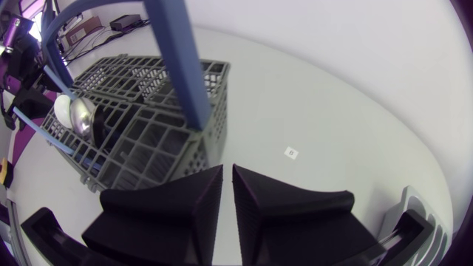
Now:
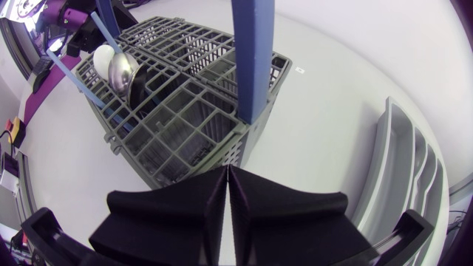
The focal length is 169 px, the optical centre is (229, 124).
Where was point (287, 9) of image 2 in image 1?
[282, 40]
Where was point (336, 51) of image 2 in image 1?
[345, 100]
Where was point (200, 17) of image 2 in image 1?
hidden
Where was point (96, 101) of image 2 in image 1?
moved
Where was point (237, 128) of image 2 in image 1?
moved
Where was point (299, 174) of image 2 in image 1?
out of view
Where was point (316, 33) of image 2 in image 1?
[320, 73]
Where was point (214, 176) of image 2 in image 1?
on the gripper
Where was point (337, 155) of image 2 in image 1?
out of view
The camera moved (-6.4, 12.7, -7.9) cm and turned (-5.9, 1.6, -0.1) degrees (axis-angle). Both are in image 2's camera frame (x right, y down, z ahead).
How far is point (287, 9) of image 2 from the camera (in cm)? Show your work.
In image 1: (282, 40)
Lens distortion: too large to triangulate
Depth ≈ 45.5 cm
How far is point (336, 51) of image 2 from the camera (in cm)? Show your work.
In image 1: (345, 100)
Lens distortion: too large to triangulate
Depth ≈ 37.4 cm
